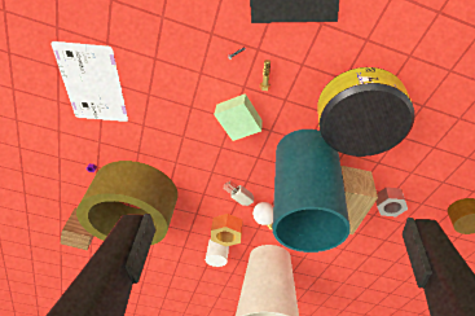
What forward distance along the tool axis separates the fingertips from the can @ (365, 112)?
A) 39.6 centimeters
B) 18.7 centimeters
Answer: B)
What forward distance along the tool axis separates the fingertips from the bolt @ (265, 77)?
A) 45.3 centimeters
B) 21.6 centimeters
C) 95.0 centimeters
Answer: B)
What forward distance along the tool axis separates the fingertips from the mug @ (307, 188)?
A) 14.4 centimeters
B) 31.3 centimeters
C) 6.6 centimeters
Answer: A)
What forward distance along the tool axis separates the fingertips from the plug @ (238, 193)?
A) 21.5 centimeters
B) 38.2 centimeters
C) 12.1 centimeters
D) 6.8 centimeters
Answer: A)
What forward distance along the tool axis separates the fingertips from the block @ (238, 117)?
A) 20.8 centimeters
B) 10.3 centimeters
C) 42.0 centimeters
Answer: A)
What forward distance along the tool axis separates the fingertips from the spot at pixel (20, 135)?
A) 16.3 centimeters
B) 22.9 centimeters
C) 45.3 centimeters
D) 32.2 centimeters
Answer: B)
